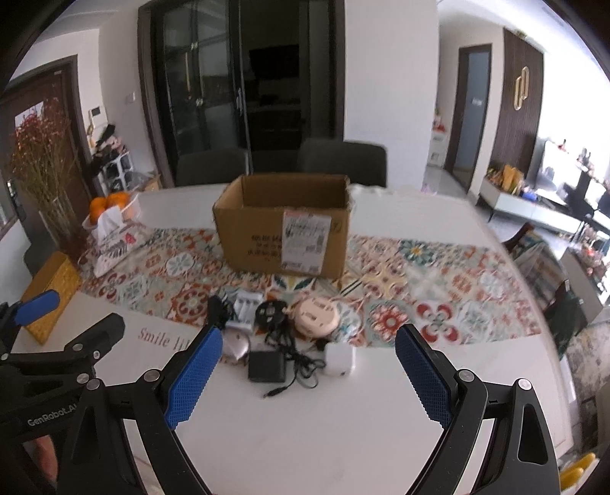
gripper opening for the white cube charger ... 41 millimetres
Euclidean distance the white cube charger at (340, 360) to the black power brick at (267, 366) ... 102 millimetres
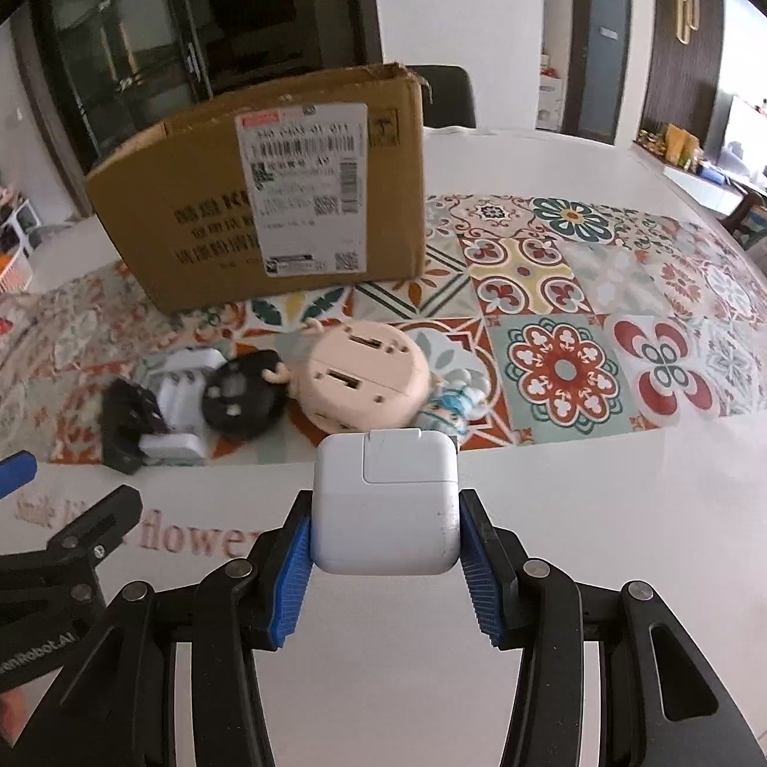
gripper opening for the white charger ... 42 millimetres
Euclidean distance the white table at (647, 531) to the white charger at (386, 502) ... 164 millimetres
